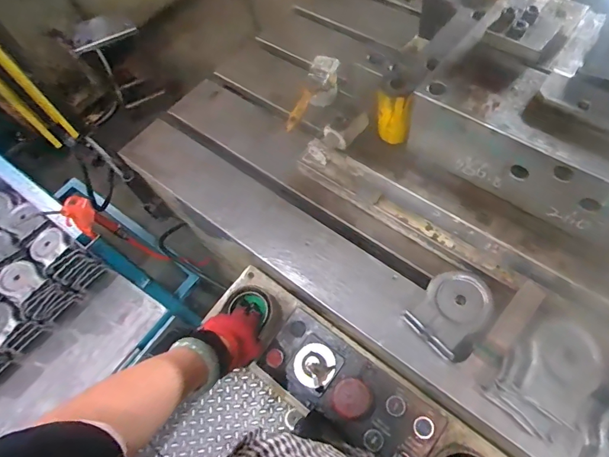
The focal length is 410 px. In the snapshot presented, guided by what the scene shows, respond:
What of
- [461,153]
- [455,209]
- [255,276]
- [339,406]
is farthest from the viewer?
[255,276]

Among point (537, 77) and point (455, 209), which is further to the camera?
point (455, 209)

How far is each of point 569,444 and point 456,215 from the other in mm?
341

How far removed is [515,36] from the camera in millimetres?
485

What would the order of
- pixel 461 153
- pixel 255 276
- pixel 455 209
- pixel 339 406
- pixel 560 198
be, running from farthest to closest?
pixel 255 276
pixel 339 406
pixel 455 209
pixel 461 153
pixel 560 198

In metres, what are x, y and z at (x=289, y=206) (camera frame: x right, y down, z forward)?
(-0.025, -0.041, 0.748)

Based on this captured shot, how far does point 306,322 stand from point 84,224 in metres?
0.482

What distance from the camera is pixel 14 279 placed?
1062 millimetres

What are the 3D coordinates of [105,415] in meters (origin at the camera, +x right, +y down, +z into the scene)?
(-0.190, 0.180, 0.404)

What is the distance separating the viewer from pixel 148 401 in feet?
1.458

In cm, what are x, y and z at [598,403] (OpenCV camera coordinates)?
(39.4, 23.4, 51.5)

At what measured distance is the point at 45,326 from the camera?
111.2cm

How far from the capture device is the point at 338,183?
0.746m

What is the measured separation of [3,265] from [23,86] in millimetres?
552

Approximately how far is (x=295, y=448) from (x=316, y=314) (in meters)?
0.374

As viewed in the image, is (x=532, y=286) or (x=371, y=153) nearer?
(x=532, y=286)

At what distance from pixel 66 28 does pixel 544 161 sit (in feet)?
8.613

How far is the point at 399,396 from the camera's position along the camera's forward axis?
2.033ft

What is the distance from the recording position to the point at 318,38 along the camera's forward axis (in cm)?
107.8

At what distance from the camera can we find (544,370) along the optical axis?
0.496 metres

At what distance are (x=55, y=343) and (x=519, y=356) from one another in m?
1.115

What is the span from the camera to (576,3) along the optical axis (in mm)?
530

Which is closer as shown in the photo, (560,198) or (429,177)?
(560,198)
